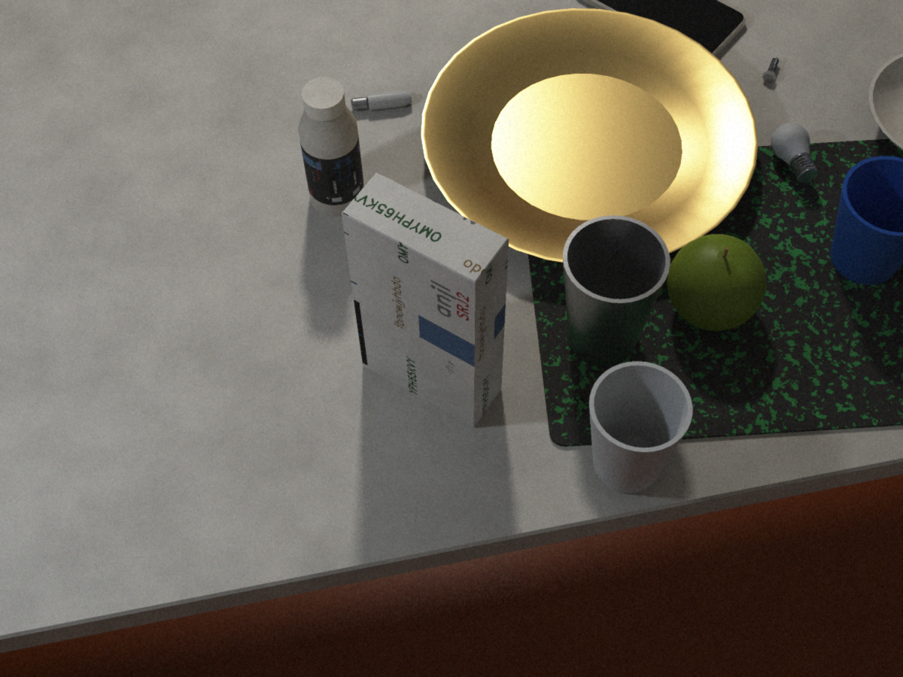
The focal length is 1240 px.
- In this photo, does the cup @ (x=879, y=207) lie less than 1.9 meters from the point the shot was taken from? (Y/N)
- Y.
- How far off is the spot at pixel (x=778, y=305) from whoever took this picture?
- 0.92 meters.
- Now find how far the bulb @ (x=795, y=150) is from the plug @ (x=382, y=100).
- 0.33 meters.
